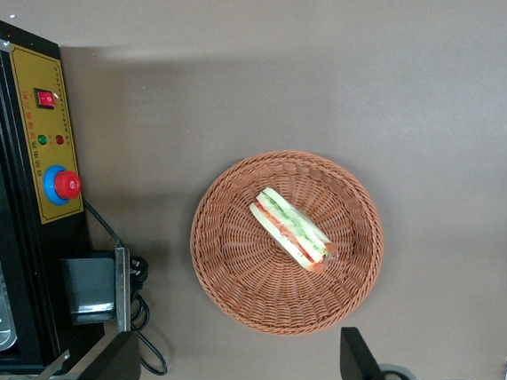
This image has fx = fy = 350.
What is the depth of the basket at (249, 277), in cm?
53.1
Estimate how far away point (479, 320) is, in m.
0.599
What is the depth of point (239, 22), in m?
0.510
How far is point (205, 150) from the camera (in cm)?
55.1
